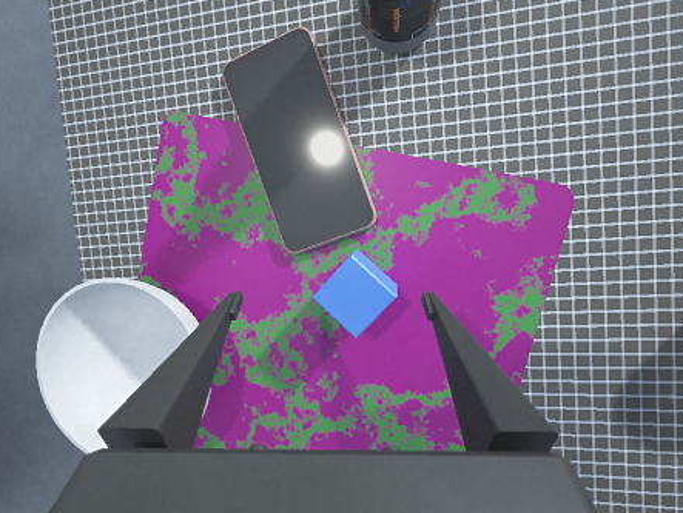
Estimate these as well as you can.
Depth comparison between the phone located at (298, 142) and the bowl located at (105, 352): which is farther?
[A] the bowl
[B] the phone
[A] the bowl
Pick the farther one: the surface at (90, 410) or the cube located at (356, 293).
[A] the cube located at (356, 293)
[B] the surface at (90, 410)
[B] the surface at (90, 410)
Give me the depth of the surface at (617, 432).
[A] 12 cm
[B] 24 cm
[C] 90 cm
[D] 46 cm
[B] 24 cm
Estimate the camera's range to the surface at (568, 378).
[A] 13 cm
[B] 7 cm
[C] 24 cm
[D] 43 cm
[C] 24 cm
